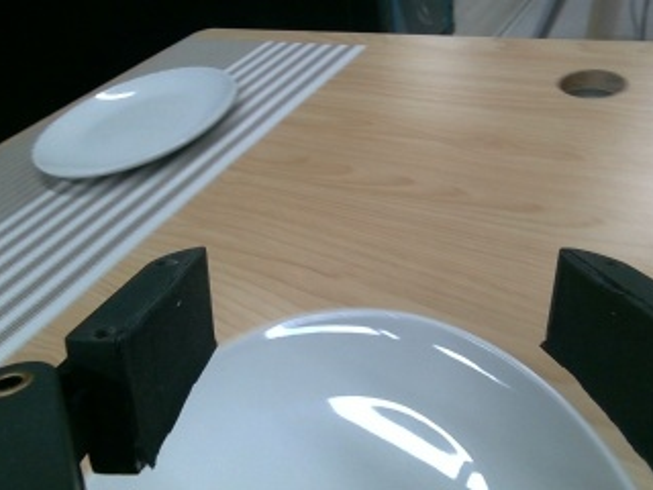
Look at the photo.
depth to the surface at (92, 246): 331 mm
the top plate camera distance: 188 mm
